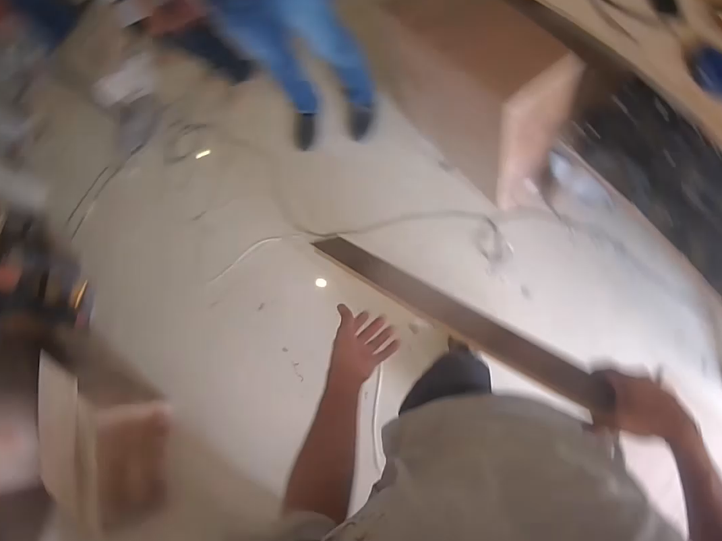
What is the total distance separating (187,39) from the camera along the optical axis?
157.3cm

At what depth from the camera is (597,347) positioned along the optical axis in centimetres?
129.6

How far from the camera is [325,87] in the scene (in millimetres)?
1620

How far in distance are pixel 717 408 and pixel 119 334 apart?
8.803 ft

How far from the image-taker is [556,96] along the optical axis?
33.97 inches

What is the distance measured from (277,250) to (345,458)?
4.026ft

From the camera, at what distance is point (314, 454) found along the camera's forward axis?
501mm

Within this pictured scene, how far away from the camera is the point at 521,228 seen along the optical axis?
4.734ft

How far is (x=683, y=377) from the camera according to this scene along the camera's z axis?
1.17 meters

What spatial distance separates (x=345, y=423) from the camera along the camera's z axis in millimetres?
551

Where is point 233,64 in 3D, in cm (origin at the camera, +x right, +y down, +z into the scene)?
(-63.7, -94.3, 169.7)

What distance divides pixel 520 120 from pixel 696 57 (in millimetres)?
485

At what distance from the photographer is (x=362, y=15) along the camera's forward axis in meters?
1.17

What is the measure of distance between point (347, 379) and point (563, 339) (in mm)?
1054

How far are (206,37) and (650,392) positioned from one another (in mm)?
1938

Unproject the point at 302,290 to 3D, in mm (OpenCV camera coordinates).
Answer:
(-231, 76, 1622)

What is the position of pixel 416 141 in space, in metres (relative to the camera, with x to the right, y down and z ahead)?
(0.209, -0.522, 1.603)

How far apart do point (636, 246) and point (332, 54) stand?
4.478 ft
